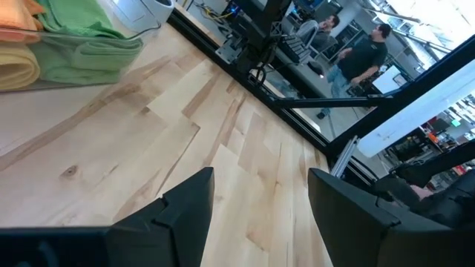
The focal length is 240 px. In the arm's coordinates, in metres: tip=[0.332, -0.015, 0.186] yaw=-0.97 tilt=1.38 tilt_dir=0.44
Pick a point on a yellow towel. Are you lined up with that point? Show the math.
Yellow towel: at (18, 64)
Spot straight below the gripper: below the image
Error right in the image ≈ -0.181 m
Error up in the image ≈ 0.157 m
Image right, in the arm's axes = (cos(yaw), sin(yaw)) = (cos(-0.97), sin(-0.97)) = (0.565, -0.825)
Image up, in the arm's axes = (-sin(yaw), cos(yaw)) = (0.825, 0.565)
Move = error right × image right + error up × image up = -0.181 × (0.565, -0.825) + 0.157 × (0.825, 0.565) = (0.027, 0.238) m
Target = tip + move = (0.332, -0.015) + (0.027, 0.238) = (0.359, 0.223) m
Length of the move = √(0.027² + 0.238²) = 0.240 m
Lined up (within 0.02 m)? 0.240 ≥ 0.02, so no
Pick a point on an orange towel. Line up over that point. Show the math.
Orange towel: at (13, 18)
Spot straight below the gripper: below the image
Error right in the image ≈ -0.194 m
Error up in the image ≈ 0.157 m
Image right, in the arm's axes = (cos(yaw), sin(yaw)) = (cos(-0.97), sin(-0.97)) = (0.565, -0.825)
Image up, in the arm's axes = (-sin(yaw), cos(yaw)) = (0.825, 0.565)
Move = error right × image right + error up × image up = -0.194 × (0.565, -0.825) + 0.157 × (0.825, 0.565) = (0.020, 0.249) m
Target = tip + move = (0.332, -0.015) + (0.020, 0.249) = (0.352, 0.234) m
Length of the move = √(0.020² + 0.249²) = 0.250 m
Lined up already (within 0.02 m)? 0.250 ≥ 0.02, so no
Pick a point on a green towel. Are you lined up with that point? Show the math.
Green towel: at (93, 55)
Spot straight below the gripper: below the image
Error right in the image ≈ -0.138 m
Error up in the image ≈ 0.197 m
Image right, in the arm's axes = (cos(yaw), sin(yaw)) = (cos(-0.97), sin(-0.97)) = (0.565, -0.825)
Image up, in the arm's axes = (-sin(yaw), cos(yaw)) = (0.825, 0.565)
Move = error right × image right + error up × image up = -0.138 × (0.565, -0.825) + 0.197 × (0.825, 0.565) = (0.085, 0.225) m
Target = tip + move = (0.332, -0.015) + (0.085, 0.225) = (0.417, 0.210) m
Length of the move = √(0.085² + 0.225²) = 0.241 m
Lined up (within 0.02 m)? 0.241 ≥ 0.02, so no
